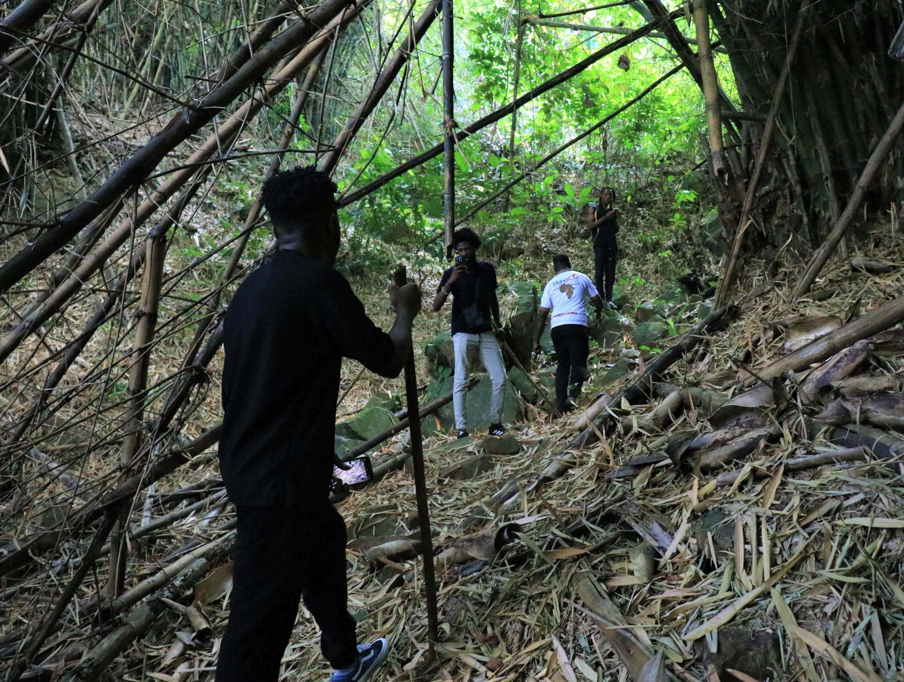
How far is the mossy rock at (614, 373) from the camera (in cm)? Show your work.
Edges: (593, 386), (633, 361)
Actual size ≈ 42.2 cm
Apparent size = √((633 − 593)² + (386 − 361)²) = 47 px
Focal length ≈ 590 px
Distance = focal length × actual size ÷ apparent size = 590 × 42.2 ÷ 47 = 529.7 cm
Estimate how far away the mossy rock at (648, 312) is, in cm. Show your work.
Edges: (635, 314), (664, 307)
Actual size ≈ 38.8 cm
Apparent size = √((664 − 635)² + (314 − 307)²) = 30 px
Distance = focal length × actual size ÷ apparent size = 590 × 38.8 ÷ 30 = 763.1 cm
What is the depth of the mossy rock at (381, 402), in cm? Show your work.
Edges: (367, 401), (402, 406)
Actual size ≈ 36.5 cm
Apparent size = √((402 − 367)² + (406 − 401)²) = 35 px
Distance = focal length × actual size ÷ apparent size = 590 × 36.5 ÷ 35 = 615.3 cm
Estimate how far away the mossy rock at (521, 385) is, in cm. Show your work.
Edges: (511, 368), (536, 401)
Actual size ≈ 41.2 cm
Apparent size = √((536 − 511)² + (401 − 368)²) = 41 px
Distance = focal length × actual size ÷ apparent size = 590 × 41.2 ÷ 41 = 592.9 cm
